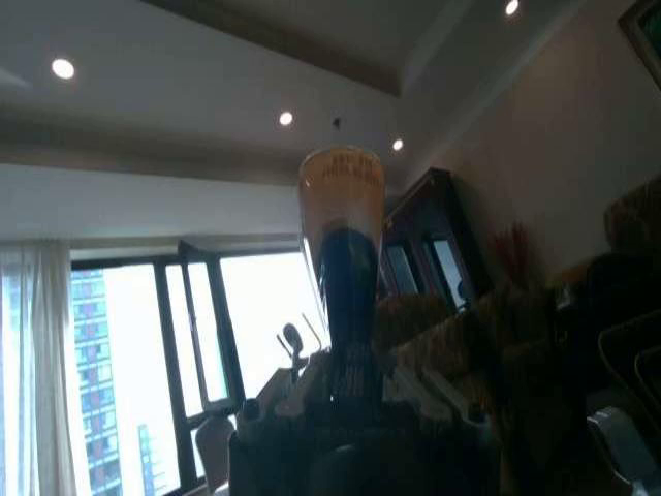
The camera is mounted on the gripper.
<question>Can you tell how far pixel x=115, y=57 is from the camera?</question>
<answer>204 centimetres</answer>
<question>Checking: how far is pixel x=70, y=142 from pixel x=501, y=264?</question>
<answer>384 centimetres</answer>
<question>Can you estimate how far pixel x=252, y=157 is from pixel x=529, y=217?</question>
<answer>274 centimetres</answer>
<question>Need depth of pixel x=252, y=157 from the camera.</question>
<answer>317 centimetres</answer>
